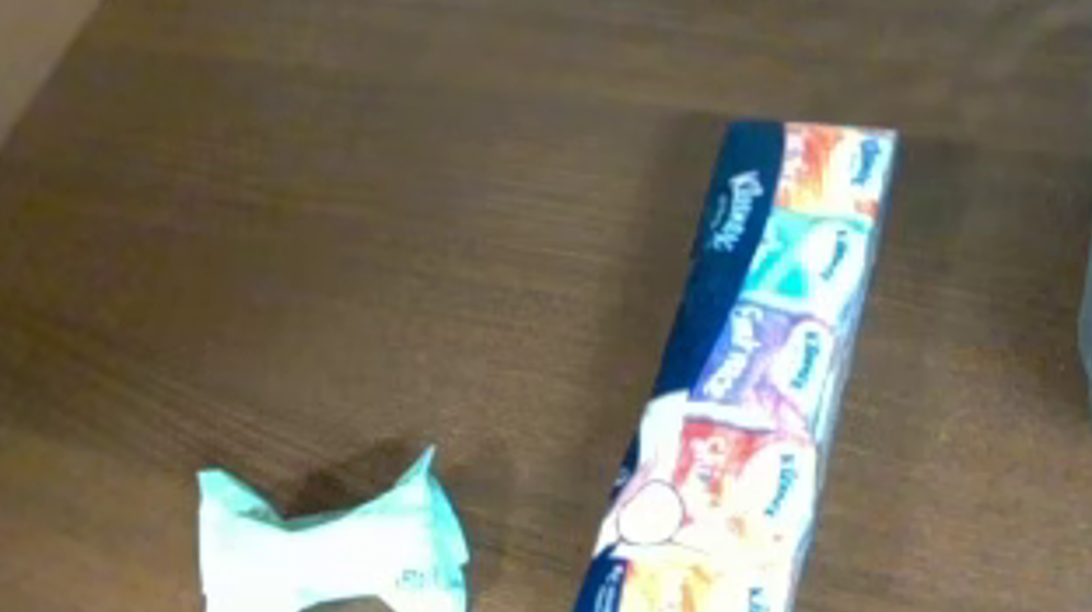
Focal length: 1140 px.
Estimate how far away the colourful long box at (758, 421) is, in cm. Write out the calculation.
Physical size ≈ 6.7 cm
Edges: (657, 392), (828, 441)
Size in pixels = √((828 - 657)² + (441 - 392)²) = 178 px
Distance = focal length × physical size / size in pixels = 1140 × 6.7 / 178 = 42.9 cm
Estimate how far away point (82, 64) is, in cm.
75.4
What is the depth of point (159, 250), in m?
0.647
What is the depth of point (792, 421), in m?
0.436
